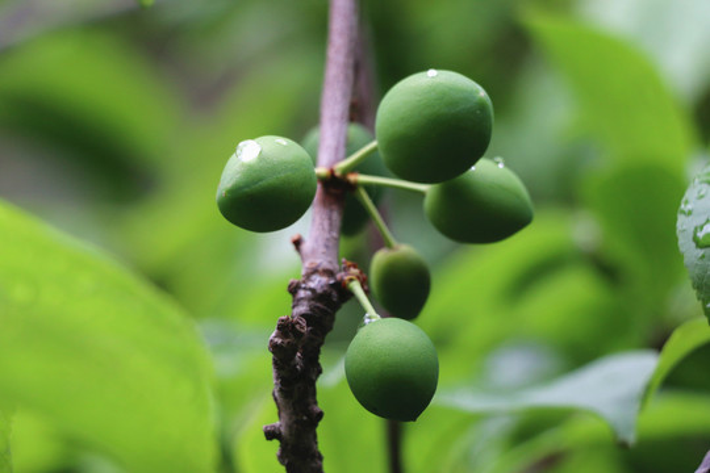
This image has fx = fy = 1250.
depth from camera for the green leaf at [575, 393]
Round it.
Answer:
26 cm.
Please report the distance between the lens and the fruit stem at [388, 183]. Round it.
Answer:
21 cm.
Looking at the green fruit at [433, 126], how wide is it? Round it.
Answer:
2 cm.
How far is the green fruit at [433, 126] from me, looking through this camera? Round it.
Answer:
19 cm.
